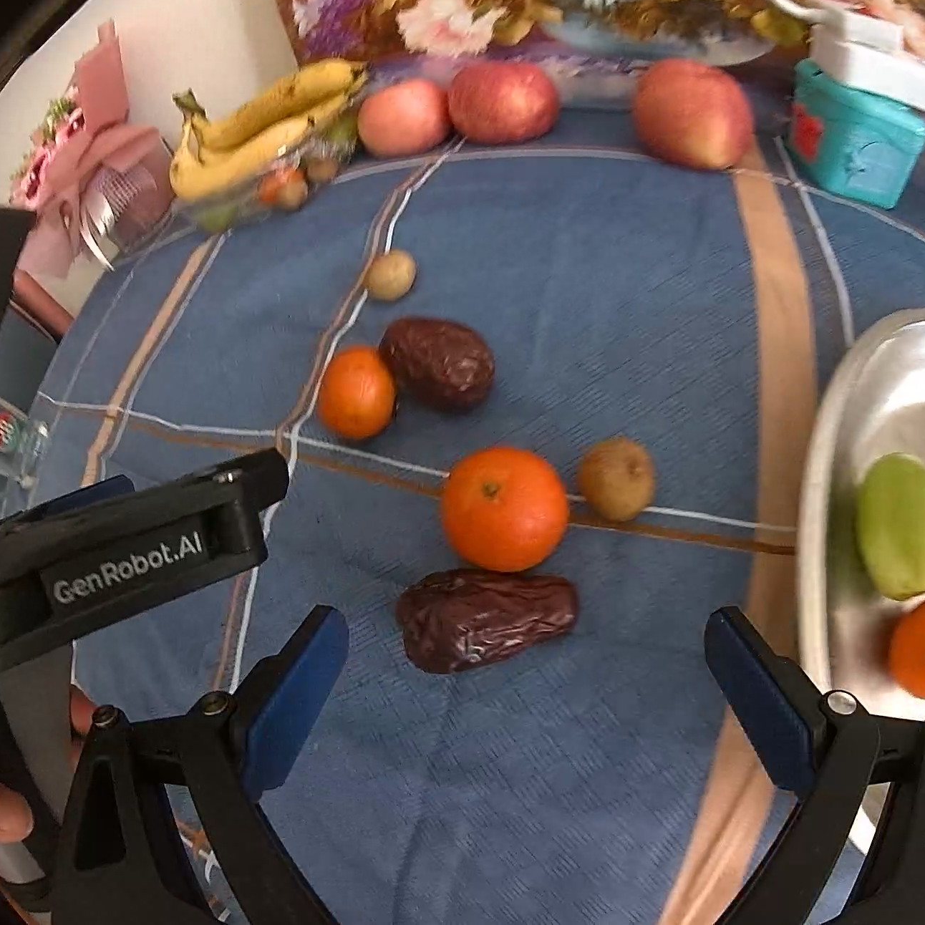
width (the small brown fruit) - 1 inch
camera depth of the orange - 5 inches
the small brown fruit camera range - 5 inches
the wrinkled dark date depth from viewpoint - 5 inches
